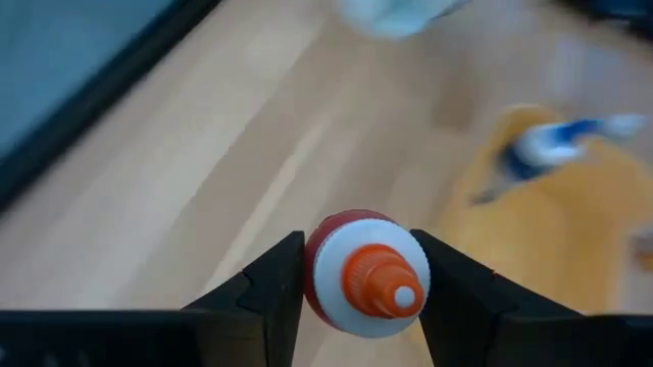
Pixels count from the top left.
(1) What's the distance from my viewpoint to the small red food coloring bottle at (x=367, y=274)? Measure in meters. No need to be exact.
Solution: 0.07
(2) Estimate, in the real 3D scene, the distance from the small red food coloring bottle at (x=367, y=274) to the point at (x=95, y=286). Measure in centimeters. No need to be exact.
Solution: 24
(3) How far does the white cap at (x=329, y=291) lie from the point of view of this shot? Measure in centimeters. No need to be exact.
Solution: 8
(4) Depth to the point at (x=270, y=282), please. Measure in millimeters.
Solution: 67
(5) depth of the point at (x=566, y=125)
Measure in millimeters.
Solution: 219
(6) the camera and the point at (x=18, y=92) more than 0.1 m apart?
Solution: Yes.
